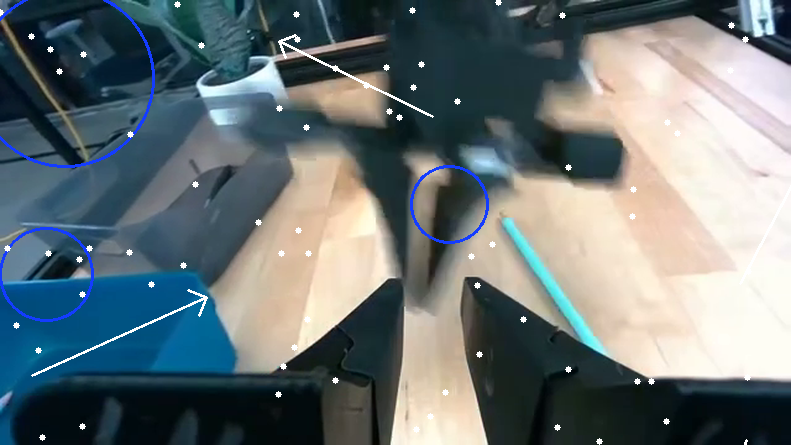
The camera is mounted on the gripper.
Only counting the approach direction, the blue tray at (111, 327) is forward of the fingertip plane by five inches.
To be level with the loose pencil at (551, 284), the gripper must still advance five inches.
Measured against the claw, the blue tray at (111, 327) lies left.
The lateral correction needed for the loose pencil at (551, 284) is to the right.
